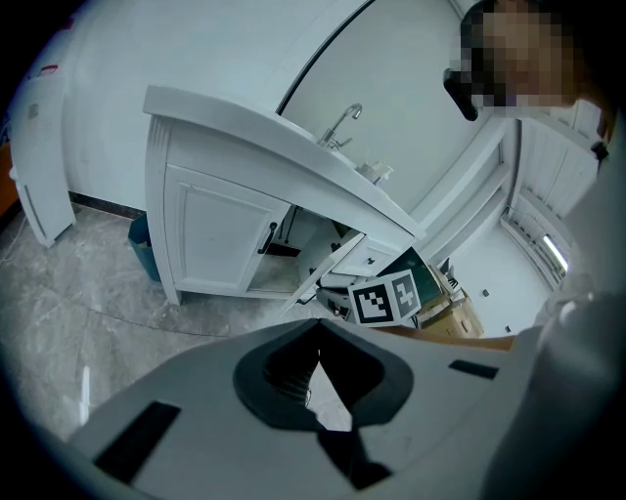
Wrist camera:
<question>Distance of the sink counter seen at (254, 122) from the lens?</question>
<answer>18 centimetres</answer>
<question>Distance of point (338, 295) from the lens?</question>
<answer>27 centimetres</answer>
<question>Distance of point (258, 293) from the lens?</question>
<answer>63 centimetres</answer>
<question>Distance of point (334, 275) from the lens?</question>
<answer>74 centimetres</answer>
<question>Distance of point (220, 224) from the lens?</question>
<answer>33 centimetres</answer>
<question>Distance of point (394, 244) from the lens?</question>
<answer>62 centimetres</answer>
